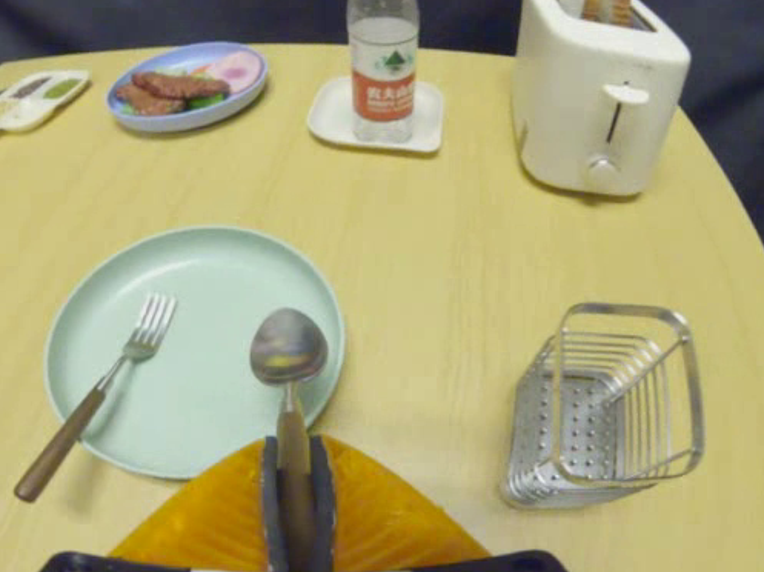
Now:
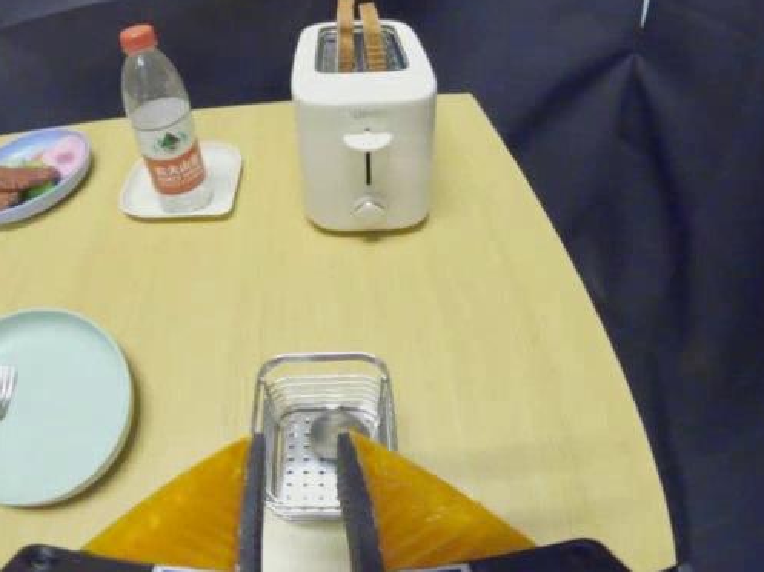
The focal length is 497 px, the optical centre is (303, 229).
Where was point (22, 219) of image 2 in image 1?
[185, 129]
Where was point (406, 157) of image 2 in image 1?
[652, 120]
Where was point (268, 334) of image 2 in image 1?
[488, 287]
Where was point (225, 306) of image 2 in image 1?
[440, 251]
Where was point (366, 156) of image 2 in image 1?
[617, 110]
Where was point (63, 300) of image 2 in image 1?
[239, 223]
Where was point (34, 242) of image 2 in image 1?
[200, 155]
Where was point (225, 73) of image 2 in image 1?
hidden
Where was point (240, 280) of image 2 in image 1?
[456, 225]
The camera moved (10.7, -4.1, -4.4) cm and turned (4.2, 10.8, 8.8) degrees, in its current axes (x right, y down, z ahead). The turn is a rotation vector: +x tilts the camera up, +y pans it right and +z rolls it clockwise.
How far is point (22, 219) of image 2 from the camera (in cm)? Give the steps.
Match in image 1: (185, 129)
Lens distortion: too large to triangulate
Depth ≈ 53.5 cm
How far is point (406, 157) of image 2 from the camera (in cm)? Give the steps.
Match in image 1: (652, 120)
Lens distortion: too large to triangulate
Depth ≈ 41.3 cm
